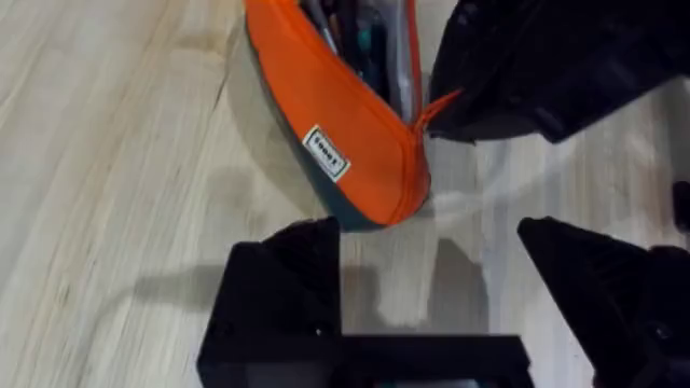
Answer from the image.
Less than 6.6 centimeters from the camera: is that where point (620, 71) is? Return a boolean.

false

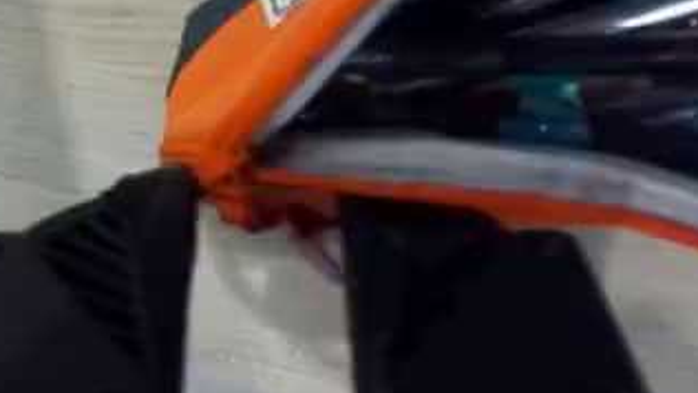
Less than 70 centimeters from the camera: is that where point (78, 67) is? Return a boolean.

true

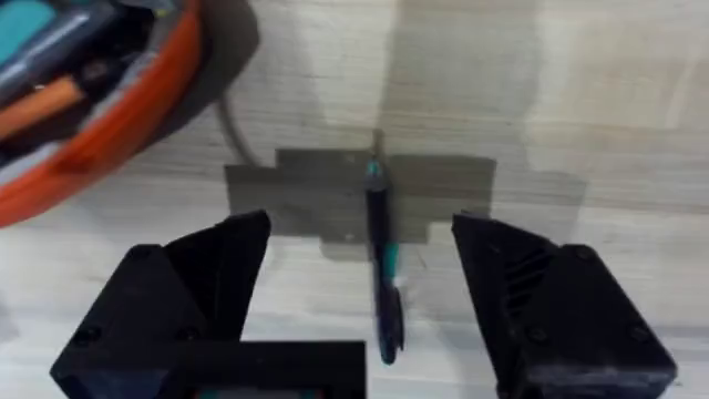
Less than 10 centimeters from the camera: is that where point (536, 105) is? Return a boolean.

false

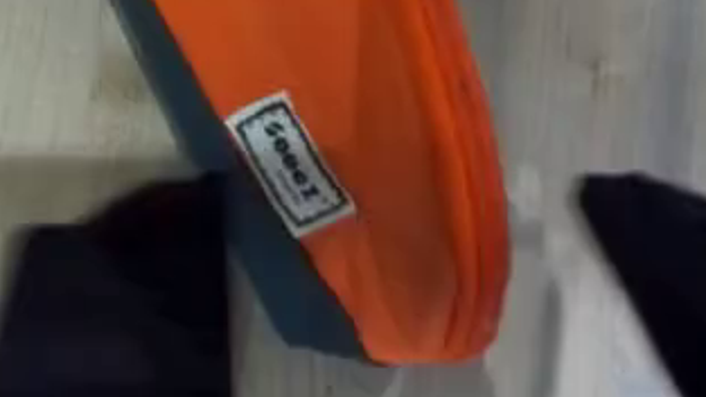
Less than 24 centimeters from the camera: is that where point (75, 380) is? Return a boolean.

true

